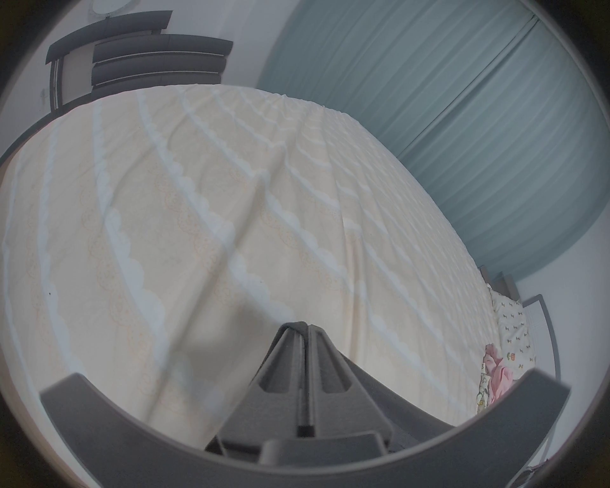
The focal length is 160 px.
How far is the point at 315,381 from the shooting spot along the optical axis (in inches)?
2.05

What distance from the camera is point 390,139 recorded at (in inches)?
41.92

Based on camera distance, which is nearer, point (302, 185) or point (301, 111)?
point (302, 185)

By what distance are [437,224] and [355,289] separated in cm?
64.9

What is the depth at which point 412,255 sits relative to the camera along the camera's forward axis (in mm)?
288

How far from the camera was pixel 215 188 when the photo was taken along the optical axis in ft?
0.502

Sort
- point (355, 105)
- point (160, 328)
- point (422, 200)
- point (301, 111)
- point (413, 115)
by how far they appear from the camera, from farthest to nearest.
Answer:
point (355, 105) → point (413, 115) → point (422, 200) → point (301, 111) → point (160, 328)

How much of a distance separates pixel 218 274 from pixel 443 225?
0.936 metres

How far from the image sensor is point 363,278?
179 millimetres

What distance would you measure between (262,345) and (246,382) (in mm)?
28

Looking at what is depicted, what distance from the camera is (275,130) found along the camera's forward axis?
0.277m

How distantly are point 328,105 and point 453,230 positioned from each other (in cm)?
141.6

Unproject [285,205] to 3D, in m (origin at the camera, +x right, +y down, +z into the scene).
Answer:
(-0.021, -0.044, 0.184)

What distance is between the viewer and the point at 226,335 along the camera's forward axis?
0.320 ft

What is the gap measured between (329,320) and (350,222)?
13.7 centimetres

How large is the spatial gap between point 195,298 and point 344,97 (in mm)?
1675

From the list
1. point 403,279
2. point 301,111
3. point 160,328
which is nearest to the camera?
point 160,328

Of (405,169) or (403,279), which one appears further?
(405,169)

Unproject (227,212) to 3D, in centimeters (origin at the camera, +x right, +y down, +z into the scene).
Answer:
(-7.1, -3.0, 14.6)

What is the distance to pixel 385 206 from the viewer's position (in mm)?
332

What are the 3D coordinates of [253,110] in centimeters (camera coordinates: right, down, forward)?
(-10.7, -28.6, 28.5)

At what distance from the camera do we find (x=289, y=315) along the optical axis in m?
0.126

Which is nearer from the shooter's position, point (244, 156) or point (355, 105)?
point (244, 156)
